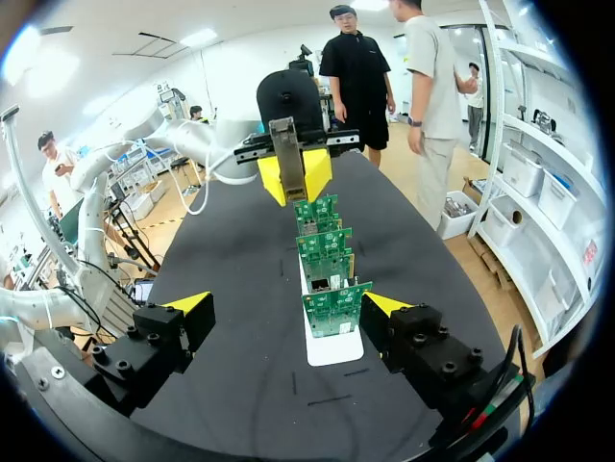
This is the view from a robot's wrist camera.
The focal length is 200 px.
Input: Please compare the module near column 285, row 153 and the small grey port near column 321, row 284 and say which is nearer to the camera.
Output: The module
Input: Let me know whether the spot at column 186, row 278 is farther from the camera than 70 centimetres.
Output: No
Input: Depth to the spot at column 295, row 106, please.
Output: 18.7 centimetres
